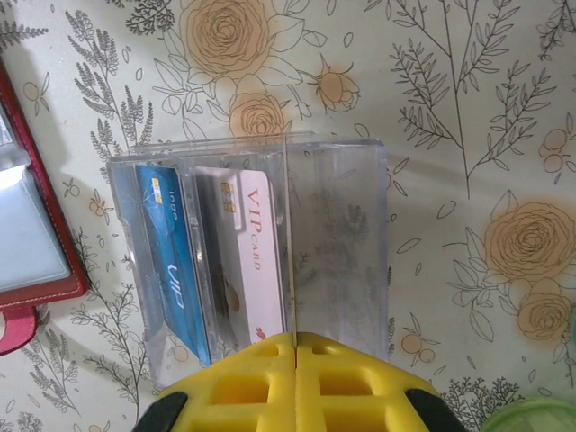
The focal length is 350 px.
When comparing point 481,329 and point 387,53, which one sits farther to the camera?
point 481,329

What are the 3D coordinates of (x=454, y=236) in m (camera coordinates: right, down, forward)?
(0.080, 0.010, 0.170)

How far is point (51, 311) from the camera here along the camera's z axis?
0.207m

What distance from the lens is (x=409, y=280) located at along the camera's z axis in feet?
0.585

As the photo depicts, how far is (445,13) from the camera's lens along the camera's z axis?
0.147 metres

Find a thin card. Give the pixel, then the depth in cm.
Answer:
(290, 252), 12.1 cm

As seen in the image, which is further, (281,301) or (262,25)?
(262,25)

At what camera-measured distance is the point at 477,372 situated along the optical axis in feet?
0.616

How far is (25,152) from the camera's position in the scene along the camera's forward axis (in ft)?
0.584

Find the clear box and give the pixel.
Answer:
[337,234]

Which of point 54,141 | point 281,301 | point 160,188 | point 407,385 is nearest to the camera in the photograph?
point 407,385

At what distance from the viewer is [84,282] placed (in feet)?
0.640

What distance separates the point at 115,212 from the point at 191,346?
0.081 metres

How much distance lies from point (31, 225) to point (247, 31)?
14.8 cm

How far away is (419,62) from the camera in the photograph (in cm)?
15.2

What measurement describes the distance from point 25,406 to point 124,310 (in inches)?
4.27

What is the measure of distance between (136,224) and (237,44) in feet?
0.329

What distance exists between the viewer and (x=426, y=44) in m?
0.150

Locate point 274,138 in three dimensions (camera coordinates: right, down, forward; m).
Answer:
(-0.008, -0.036, 0.161)
